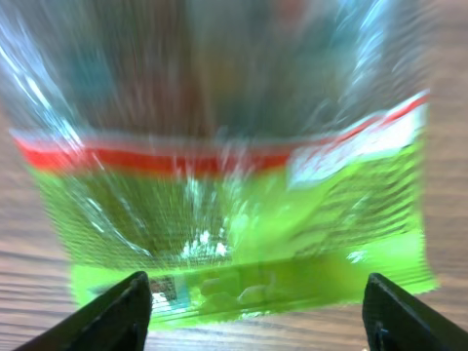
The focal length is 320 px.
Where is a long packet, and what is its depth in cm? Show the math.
Pixel: (217, 116)
Endpoints: (28, 164), (419, 164)
Apparent size = 419 − 28 = 391 px
True size ≈ 15.1 cm
Distance from the camera = focal length × true size / apparent size = 320 × 15.1 / 391 = 12.4 cm
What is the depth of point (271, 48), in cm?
10.7
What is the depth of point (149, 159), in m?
0.12
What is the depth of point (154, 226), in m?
0.13
